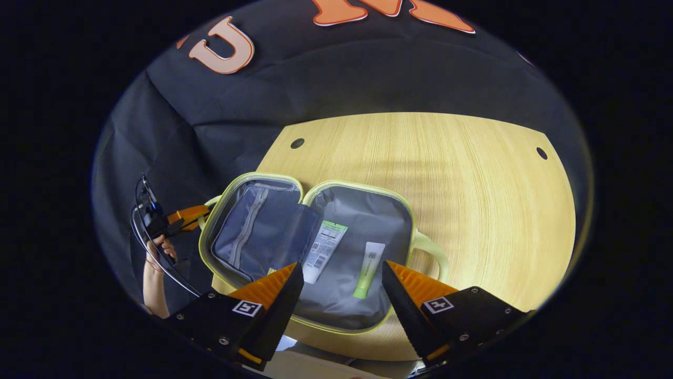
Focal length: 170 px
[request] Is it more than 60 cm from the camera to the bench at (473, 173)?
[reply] no
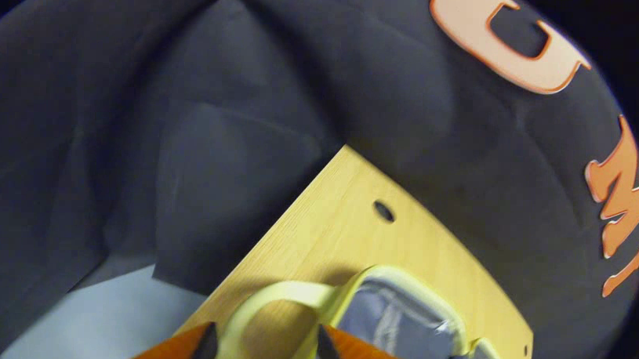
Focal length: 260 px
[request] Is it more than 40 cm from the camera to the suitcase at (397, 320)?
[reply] no
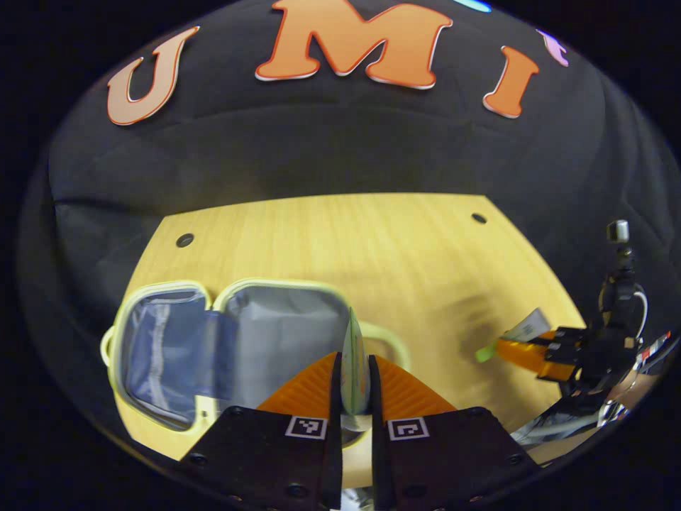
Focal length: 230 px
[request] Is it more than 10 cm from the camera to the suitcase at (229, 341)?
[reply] yes
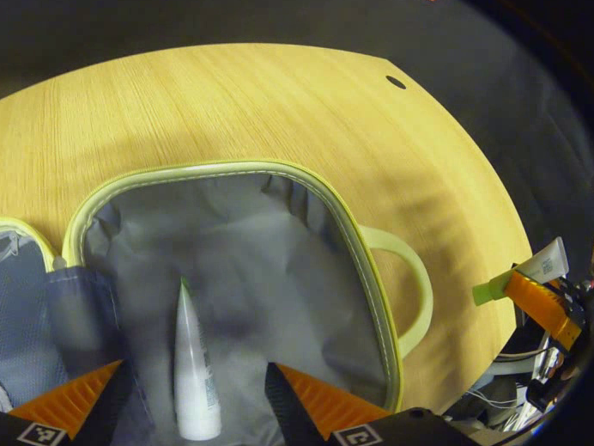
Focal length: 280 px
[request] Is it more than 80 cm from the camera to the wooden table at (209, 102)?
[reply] no
